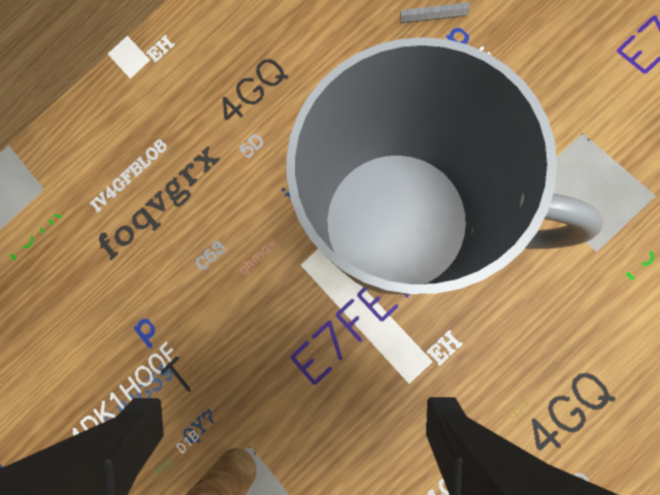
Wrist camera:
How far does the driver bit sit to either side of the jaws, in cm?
Looks like 7.8 cm right.

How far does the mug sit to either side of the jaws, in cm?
Looks like 7.2 cm right.

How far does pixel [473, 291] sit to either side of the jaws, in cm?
Looks like 9.7 cm right.

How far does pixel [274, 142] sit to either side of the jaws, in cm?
Looks like 2.7 cm left.

